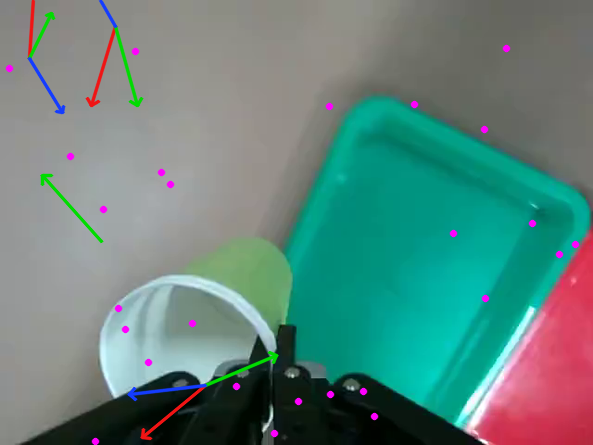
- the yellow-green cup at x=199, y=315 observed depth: 0.180m
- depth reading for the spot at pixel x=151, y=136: 0.351m
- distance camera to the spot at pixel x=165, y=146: 0.353m
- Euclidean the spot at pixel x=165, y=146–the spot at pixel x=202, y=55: 0.094m
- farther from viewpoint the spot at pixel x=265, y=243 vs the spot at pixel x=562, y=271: The spot at pixel x=562, y=271
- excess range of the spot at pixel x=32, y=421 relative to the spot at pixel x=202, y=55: 0.068m
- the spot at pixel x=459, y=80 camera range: 0.346m
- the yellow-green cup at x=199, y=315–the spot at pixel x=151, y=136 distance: 0.236m
